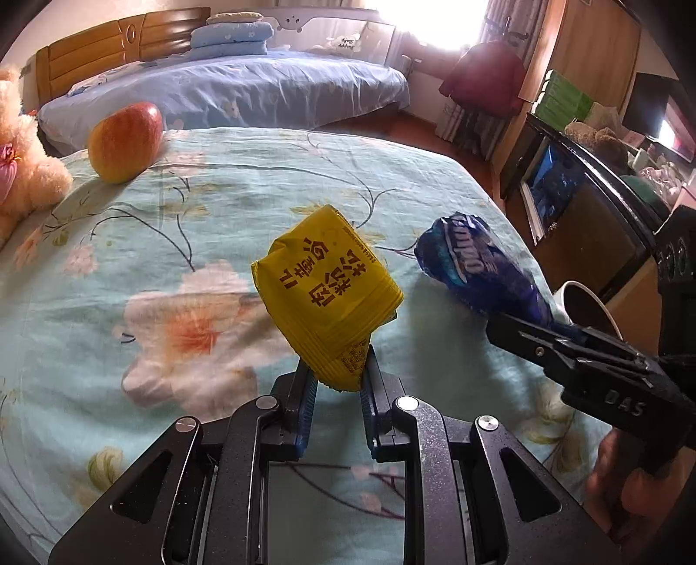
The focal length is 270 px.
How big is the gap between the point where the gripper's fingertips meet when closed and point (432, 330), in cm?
6.6

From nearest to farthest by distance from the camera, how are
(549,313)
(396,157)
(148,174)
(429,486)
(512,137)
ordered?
(429,486)
(549,313)
(148,174)
(396,157)
(512,137)

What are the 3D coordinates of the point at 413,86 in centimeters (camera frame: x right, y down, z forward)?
(75.9, -191.1, 197.7)

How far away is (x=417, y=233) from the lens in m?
0.215

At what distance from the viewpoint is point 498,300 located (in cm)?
14.1

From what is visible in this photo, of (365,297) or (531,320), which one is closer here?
(365,297)

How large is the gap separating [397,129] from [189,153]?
83.15 inches

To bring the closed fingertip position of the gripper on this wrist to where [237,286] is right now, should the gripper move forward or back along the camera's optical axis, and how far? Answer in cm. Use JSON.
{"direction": "forward", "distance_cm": 2.3}

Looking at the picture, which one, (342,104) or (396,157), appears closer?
(396,157)

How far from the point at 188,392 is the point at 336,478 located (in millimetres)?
81

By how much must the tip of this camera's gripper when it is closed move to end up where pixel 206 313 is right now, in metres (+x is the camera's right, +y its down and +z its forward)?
(-0.072, -0.019, 0.008)

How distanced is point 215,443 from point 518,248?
0.302 meters

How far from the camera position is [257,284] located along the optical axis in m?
0.094

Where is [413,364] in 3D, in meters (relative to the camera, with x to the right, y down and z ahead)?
(0.044, 0.043, 0.140)

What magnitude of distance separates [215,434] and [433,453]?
6.3cm

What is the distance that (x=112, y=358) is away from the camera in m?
0.108

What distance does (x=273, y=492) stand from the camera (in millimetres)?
88

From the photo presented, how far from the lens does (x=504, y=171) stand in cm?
130.3

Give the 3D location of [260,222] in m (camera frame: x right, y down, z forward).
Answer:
(-0.055, -0.047, 0.191)

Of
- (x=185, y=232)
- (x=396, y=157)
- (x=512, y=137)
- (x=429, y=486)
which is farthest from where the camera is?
(x=512, y=137)

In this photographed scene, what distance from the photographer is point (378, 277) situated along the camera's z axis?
96 mm

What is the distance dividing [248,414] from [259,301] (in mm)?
84

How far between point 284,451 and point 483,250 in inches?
5.79

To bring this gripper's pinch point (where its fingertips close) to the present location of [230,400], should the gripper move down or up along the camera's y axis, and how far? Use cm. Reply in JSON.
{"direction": "down", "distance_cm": 2.0}

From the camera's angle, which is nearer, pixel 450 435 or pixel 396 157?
pixel 450 435

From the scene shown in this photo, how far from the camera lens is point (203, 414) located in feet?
0.345

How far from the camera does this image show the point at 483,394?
0.437 feet
